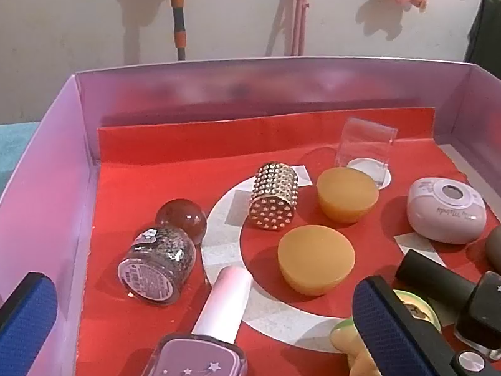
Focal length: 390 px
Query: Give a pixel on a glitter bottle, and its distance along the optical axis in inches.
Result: 155,263, 6.3 in
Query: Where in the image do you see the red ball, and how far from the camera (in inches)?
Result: 181,217, 7.4 in
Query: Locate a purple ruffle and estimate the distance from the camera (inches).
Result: I can't see the purple ruffle here.
